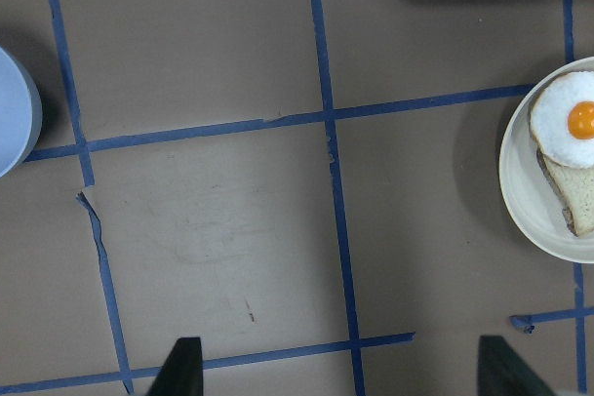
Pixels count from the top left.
Prompt: Would an arrow drawn from the gripper pointing toward the fried egg located at (570, 115) aim to the left or right?
[A] left
[B] right
Response: B

Prompt: If the fried egg located at (570, 115) is the target, which direction of camera turn would worsen the aim, left or right?
[A] right
[B] left
Response: B

